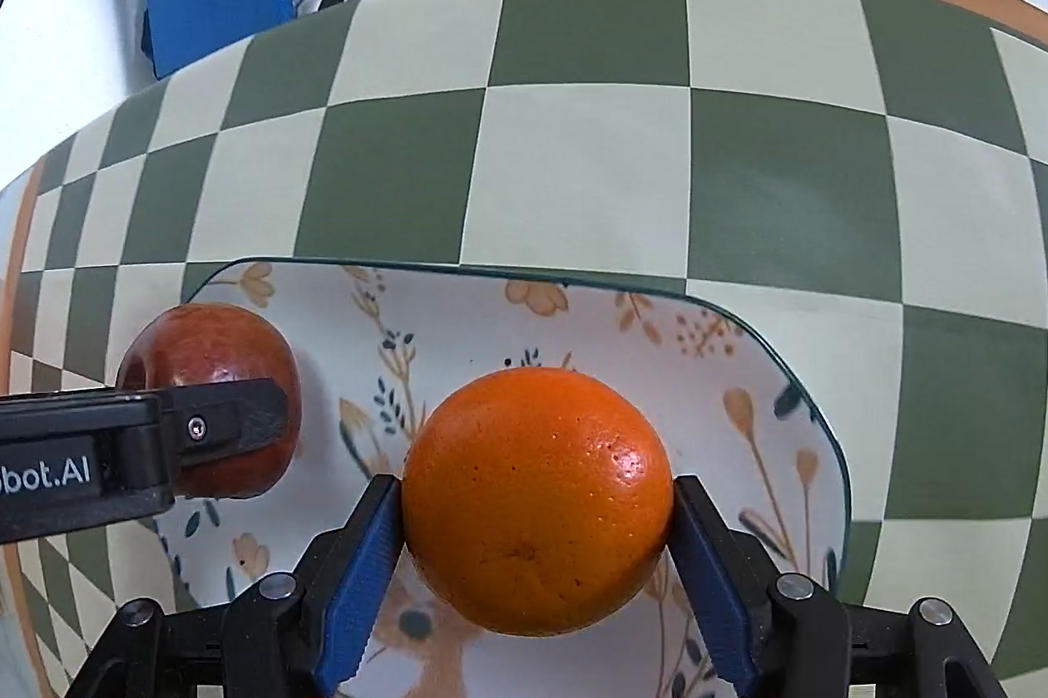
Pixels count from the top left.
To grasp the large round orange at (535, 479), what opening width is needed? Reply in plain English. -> Probably around 0.056 m.
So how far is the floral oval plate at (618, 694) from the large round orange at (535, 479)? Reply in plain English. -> Approximately 0.108 m.
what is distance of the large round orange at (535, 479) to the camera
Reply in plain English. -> It's about 0.094 m away.
